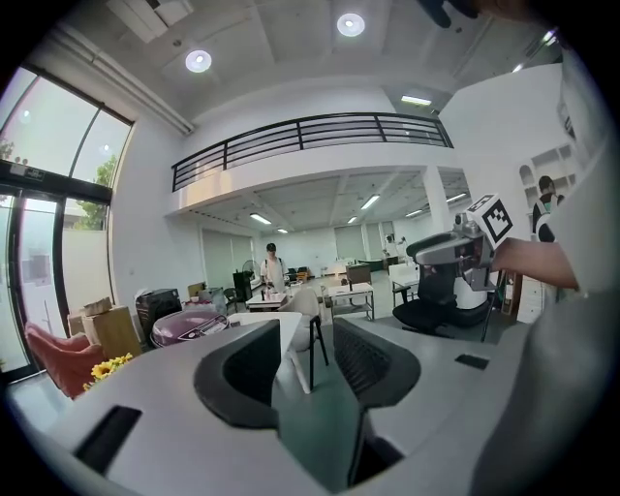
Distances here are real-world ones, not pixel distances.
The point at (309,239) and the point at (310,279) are 4.6 feet apart.
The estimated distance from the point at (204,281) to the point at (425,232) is 24.9 feet.
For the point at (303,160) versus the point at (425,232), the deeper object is the point at (425,232).
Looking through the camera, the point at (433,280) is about 4.2 feet away.
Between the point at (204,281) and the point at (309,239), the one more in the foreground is the point at (204,281).
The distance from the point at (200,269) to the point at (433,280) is 15.9 feet.
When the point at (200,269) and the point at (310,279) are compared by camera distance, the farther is the point at (310,279).
